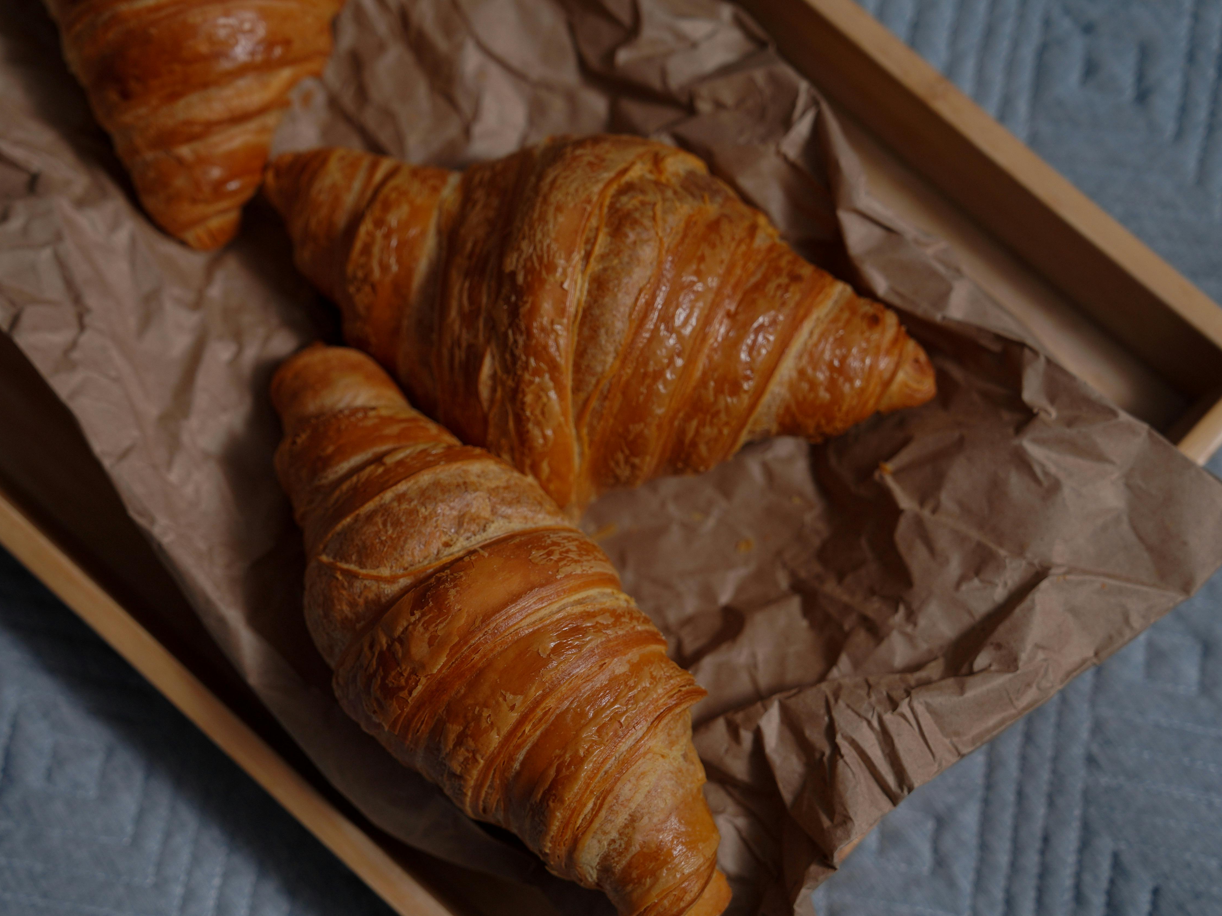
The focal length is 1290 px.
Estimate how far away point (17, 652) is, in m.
0.339
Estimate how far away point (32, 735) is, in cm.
33.7
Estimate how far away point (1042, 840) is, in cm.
32.5
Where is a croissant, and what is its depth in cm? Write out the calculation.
Position in the image: (589, 308)
Edge pixels: (275, 204), (930, 395)
Apparent size = √((930 - 275)² + (395 - 204)²) = 682 px
Actual size ≈ 15.0 cm
Distance = focal length × actual size / apparent size = 1290 × 15.0 / 682 = 28.4 cm
